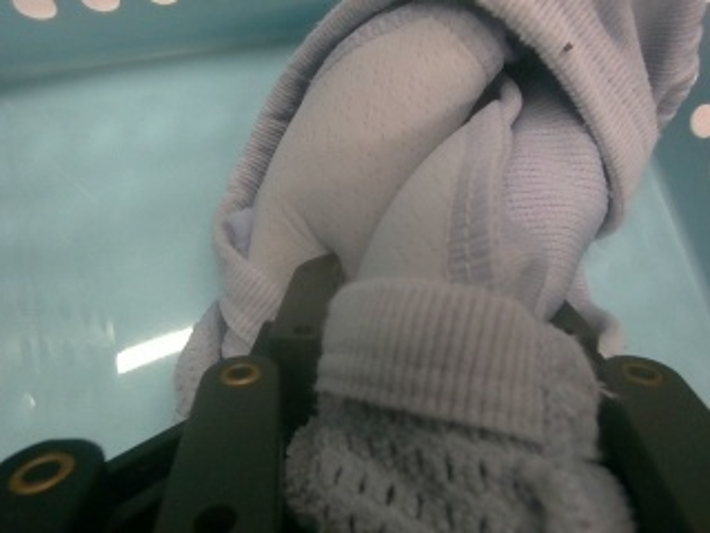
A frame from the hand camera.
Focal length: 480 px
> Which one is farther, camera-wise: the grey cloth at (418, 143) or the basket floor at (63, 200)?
the basket floor
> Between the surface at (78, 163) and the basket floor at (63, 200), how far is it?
1.1 cm
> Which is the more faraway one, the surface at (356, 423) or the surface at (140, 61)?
the surface at (140, 61)
